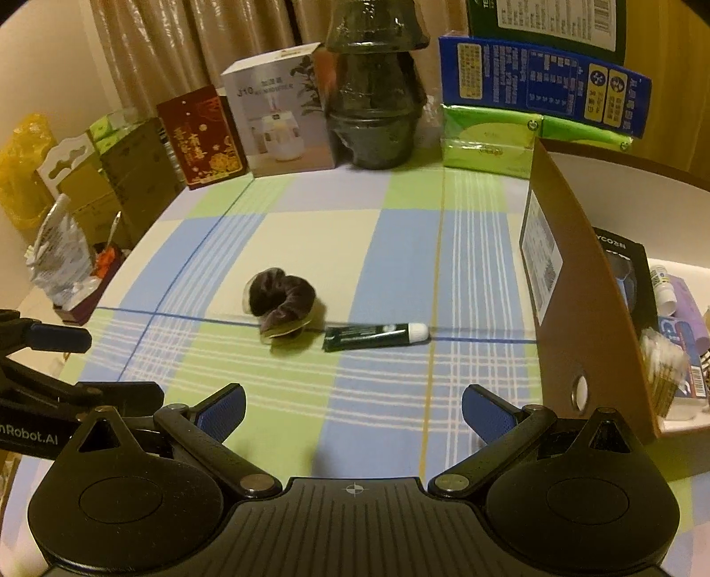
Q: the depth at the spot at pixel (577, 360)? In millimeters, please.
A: 150 millimeters
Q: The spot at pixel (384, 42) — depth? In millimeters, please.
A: 286 millimeters
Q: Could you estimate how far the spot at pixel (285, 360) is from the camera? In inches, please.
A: 10.4 inches
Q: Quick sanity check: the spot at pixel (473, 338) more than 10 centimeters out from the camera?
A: yes
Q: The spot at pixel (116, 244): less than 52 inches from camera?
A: yes
